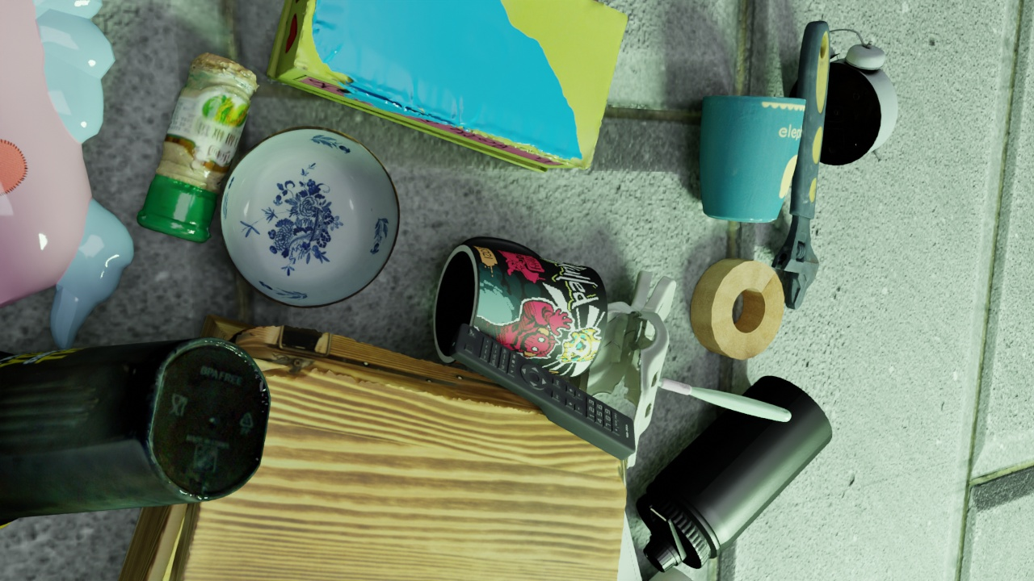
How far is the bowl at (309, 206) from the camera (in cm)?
48.6
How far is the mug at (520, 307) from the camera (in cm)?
53.7
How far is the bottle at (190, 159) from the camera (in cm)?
45.2
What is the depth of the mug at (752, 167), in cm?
65.6
